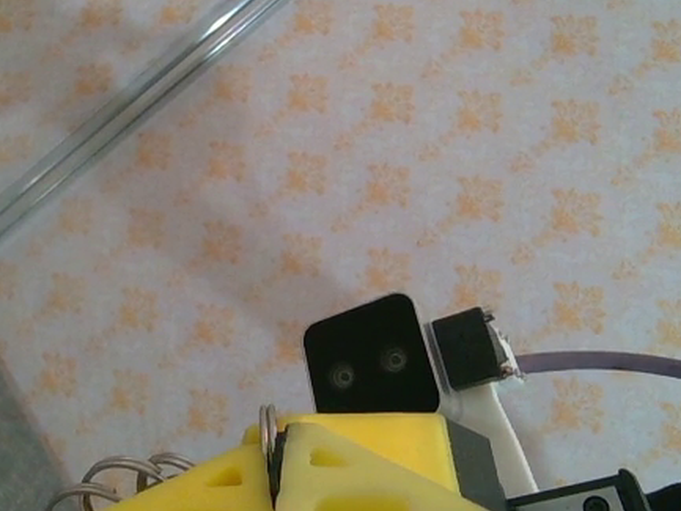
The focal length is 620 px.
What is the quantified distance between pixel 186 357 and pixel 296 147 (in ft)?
0.872

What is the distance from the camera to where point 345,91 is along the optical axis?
27.38 inches

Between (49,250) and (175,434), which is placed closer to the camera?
(175,434)

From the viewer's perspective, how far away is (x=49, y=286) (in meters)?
0.711

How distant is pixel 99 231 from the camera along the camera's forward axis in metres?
0.711

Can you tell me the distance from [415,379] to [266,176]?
526mm

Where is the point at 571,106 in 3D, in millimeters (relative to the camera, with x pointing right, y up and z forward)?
(236, 154, 661)

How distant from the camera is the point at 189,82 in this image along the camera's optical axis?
0.717 metres

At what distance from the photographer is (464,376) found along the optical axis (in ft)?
0.638

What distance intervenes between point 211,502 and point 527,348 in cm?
60.1

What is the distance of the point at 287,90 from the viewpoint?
70.4 centimetres

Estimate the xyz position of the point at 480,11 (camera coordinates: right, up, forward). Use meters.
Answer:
(0.152, 0.267, 0.687)

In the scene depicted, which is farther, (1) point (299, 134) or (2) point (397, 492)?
(1) point (299, 134)

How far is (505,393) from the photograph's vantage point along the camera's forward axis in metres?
0.632

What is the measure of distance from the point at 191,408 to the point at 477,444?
585mm

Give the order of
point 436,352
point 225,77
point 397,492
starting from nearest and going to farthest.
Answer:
point 397,492, point 436,352, point 225,77

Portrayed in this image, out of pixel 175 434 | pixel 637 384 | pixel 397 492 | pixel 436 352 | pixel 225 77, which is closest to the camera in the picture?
pixel 397 492

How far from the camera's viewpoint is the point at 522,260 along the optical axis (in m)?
0.647

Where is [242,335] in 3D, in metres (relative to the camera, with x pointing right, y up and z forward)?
(-0.107, -0.088, 0.672)

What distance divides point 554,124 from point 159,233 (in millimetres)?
445

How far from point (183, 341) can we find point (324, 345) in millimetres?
506

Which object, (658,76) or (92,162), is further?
(92,162)

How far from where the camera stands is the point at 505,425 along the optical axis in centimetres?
18.7
